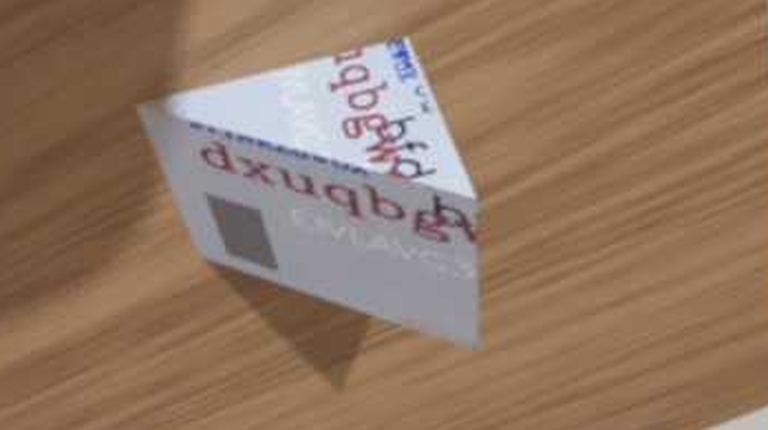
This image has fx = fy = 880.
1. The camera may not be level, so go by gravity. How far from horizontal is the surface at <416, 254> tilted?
roughly 38 deg
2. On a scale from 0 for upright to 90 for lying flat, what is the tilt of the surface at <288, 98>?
roughly 0 deg
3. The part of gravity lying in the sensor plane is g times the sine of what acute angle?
roughly 51 deg
